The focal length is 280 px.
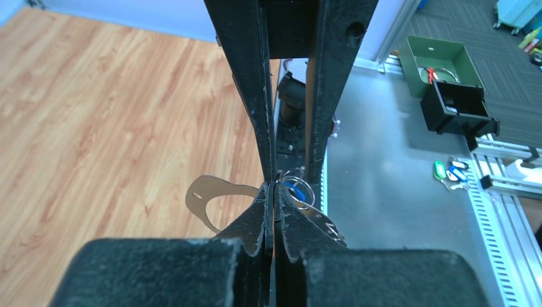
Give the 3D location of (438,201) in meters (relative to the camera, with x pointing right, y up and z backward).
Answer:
(0.357, -0.099, -0.603)

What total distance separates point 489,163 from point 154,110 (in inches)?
32.14

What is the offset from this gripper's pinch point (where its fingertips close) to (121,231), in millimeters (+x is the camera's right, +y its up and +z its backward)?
(-263, -112, -322)

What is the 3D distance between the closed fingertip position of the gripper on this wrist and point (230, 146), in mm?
460

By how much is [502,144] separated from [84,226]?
0.952m

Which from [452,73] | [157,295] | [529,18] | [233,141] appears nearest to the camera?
[157,295]

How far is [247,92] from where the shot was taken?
0.121 metres

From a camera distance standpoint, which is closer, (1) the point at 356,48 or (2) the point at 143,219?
(1) the point at 356,48

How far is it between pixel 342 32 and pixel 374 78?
2.481ft

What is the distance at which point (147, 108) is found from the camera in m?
0.616

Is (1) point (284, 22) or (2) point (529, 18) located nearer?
(1) point (284, 22)

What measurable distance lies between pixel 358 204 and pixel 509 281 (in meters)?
0.316

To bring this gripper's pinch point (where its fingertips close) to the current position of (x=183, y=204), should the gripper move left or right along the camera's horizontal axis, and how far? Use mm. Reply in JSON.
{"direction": "left", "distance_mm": 170}

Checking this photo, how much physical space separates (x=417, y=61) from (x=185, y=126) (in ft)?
2.401

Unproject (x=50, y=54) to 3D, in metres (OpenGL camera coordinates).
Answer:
(-0.543, 0.246, -0.659)

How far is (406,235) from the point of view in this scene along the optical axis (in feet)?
1.799

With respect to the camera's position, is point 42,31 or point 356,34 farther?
point 42,31

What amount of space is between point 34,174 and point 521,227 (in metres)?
0.991

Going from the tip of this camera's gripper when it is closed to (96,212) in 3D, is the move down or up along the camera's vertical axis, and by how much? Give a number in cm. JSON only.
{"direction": "down", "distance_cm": 8.2}

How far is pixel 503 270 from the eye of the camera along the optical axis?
53.7cm

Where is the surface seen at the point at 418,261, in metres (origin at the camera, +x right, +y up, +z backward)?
(0.017, -0.013, -0.033)

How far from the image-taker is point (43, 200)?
1.566 feet

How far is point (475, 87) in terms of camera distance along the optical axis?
723mm

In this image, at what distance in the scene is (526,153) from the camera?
0.694 m

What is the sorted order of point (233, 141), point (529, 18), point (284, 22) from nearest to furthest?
point (284, 22), point (233, 141), point (529, 18)

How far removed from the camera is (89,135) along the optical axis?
0.558 metres

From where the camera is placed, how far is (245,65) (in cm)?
11.5
